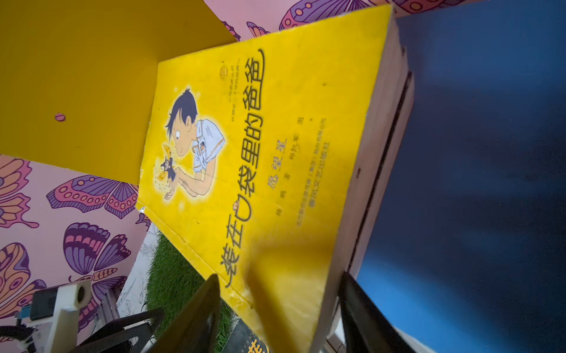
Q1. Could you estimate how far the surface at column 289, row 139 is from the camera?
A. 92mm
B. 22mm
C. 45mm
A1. A

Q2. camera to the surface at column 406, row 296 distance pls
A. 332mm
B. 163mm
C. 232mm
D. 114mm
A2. D

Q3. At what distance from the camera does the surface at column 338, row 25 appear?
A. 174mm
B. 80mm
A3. B

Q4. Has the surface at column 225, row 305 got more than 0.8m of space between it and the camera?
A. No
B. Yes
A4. A

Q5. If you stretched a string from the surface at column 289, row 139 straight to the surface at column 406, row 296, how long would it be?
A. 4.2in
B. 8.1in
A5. A

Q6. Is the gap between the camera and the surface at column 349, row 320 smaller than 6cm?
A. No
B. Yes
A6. A

